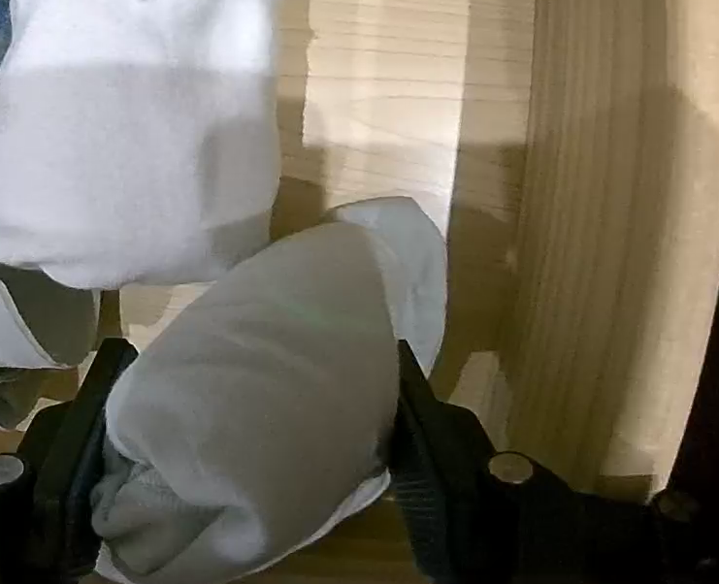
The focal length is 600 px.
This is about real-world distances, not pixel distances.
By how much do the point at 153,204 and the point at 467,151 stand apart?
7.9 centimetres

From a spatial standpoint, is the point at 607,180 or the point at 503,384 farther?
the point at 503,384

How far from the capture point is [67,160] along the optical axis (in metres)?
0.099

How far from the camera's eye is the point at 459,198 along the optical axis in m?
0.148

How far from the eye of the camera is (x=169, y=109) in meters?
0.104

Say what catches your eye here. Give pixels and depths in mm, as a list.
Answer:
- grey-white rolled underwear (267,378): 92 mm
- white roll (140,97): 101 mm
- drawer (614,30): 102 mm

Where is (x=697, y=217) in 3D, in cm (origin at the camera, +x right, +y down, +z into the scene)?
(5.0, -0.9, 7.8)

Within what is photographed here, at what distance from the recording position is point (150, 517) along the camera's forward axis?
0.080 meters

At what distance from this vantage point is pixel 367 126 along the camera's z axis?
14.4 cm

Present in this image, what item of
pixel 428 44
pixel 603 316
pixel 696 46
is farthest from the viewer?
pixel 428 44

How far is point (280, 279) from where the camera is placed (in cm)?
10.8

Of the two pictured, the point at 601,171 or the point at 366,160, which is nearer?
the point at 601,171

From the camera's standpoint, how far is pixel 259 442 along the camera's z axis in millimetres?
85

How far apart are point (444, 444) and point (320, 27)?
10.3 cm

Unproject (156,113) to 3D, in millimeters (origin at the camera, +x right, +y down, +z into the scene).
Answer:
(-37, -33, 103)

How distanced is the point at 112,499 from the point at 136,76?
0.242ft

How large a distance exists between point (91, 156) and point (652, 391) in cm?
10.4

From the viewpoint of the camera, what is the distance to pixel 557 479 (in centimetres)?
8.5
